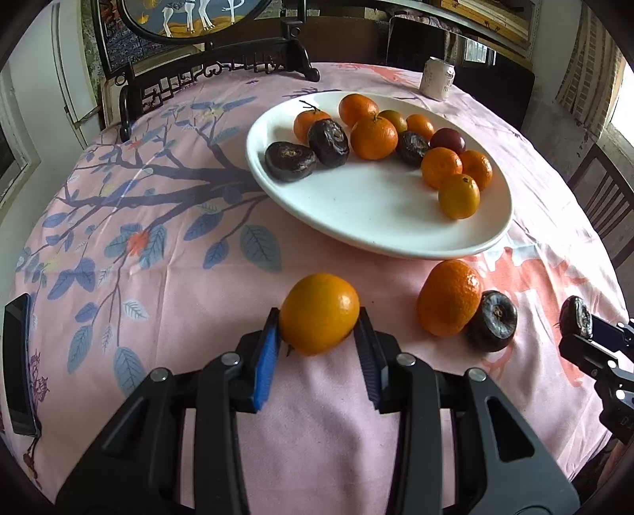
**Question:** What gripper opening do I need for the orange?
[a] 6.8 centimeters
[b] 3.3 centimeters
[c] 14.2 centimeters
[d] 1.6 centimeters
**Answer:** b

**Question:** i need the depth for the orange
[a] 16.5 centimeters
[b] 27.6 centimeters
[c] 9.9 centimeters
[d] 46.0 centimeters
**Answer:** c

